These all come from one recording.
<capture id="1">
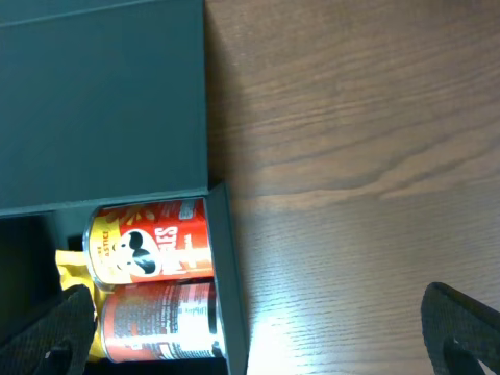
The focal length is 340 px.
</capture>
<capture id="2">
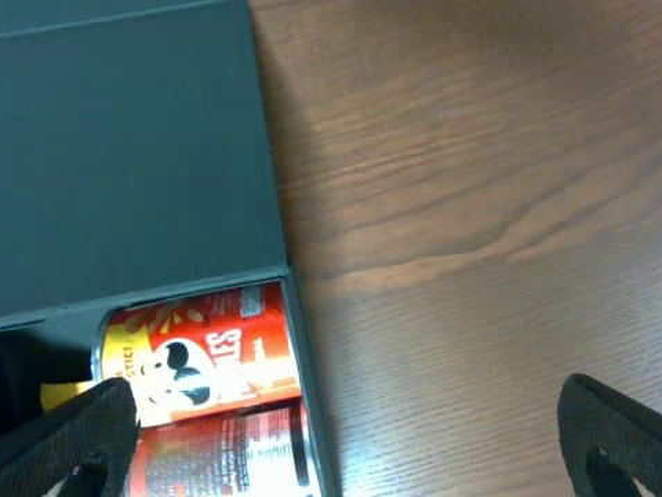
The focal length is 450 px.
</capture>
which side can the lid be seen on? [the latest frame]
left
